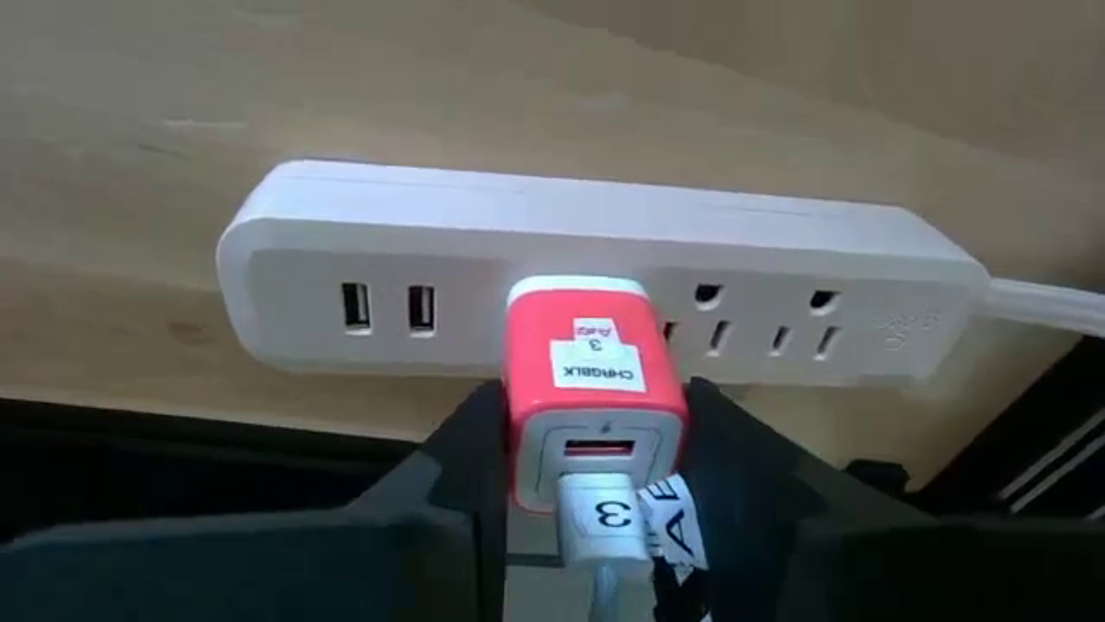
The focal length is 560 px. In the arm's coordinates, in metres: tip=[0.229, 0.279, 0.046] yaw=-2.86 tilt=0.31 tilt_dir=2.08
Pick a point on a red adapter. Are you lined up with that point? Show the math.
Red adapter: pixel (589, 396)
Where the gripper would land: (607, 408)
Offset right in the image ≈ -0.005 m
Offset up in the image ≈ 0.017 m
Image right, in the arm's axes = (cos(yaw), sin(yaw)) = (cos(-2.86), sin(-2.86)) = (-0.961, -0.278)
Image up, in the arm's axes = (-sin(yaw), cos(yaw)) = (0.278, -0.961)
Move = offset right × image right + offset up × image up = -0.005 × (-0.961, -0.278) + 0.017 × (0.278, -0.961) = (0.010, -0.015) m
New position = tip + move = (0.229, 0.279) + (0.010, -0.015) = (0.239, 0.264) m
Length of the move = √(0.010² + (-0.015)²) = 0.018 m
Lined up (within 0.02 m)? 0.018 < 0.02, so yes
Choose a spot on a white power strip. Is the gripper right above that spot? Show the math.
White power strip: pixel (346, 260)
Where the gripper would land: (607, 408)
Offset right in the image ≈ -0.048 m
Offset up in the image ≈ 0.025 m
Image right, in the arm's axes = (cos(yaw), sin(yaw)) = (cos(-2.86), sin(-2.86)) = (-0.961, -0.278)
Image up, in the arm's axes = (-sin(yaw), cos(yaw)) = (0.278, -0.961)
Move = offset right × image right + offset up × image up = -0.048 × (-0.961, -0.278) + 0.025 × (0.278, -0.961) = (0.053, -0.011) m
New position = tip + move = (0.229, 0.279) + (0.053, -0.011) = (0.282, 0.268) m
Length of the move = √(0.053² + (-0.011)²) = 0.054 m
Lined up (within 0.02 m)? 0.054 ≥ 0.02, so no
